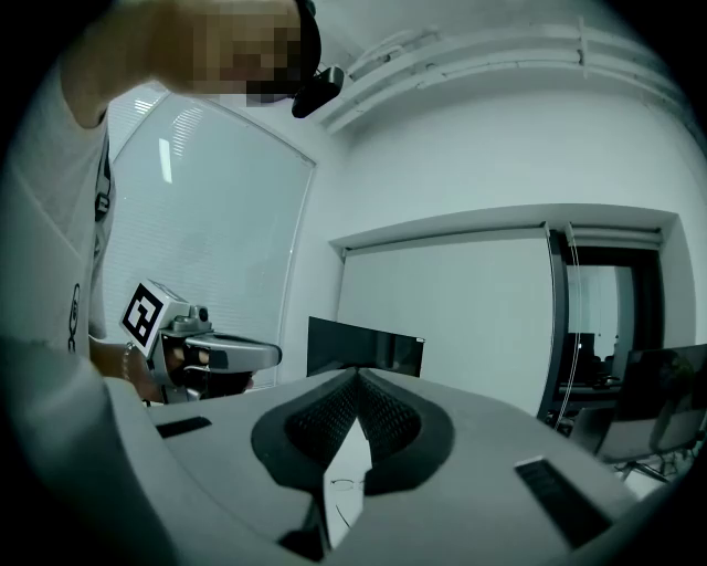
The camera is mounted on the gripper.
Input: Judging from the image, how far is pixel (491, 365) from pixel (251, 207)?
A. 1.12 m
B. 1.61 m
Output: B
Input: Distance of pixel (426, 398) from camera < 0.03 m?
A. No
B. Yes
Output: A
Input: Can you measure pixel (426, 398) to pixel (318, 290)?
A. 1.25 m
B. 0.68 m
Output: A
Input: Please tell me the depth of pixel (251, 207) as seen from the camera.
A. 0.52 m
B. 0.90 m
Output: B
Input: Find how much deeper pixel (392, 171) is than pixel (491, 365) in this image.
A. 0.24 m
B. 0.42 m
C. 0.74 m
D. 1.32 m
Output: B
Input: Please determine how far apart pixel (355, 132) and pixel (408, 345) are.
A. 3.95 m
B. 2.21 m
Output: B
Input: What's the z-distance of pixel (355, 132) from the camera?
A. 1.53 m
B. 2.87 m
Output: A
